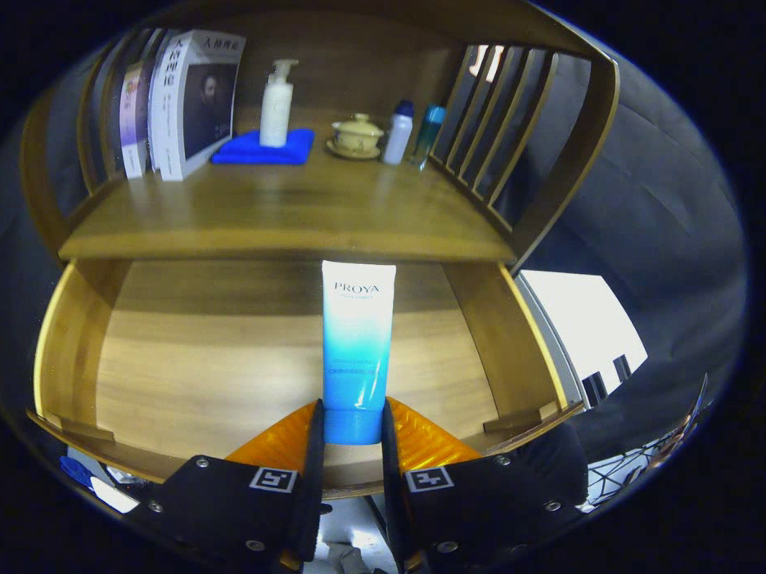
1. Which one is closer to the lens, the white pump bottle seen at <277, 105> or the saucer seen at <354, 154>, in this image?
The nearer one is the white pump bottle.
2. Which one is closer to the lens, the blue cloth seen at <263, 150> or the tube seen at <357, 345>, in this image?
The nearer one is the tube.
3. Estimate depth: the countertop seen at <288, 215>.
The countertop seen at <288, 215> sits about 251 millimetres away.
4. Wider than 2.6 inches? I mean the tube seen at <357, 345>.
no
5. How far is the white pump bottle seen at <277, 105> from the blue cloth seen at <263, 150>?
Best guess: 87 millimetres.
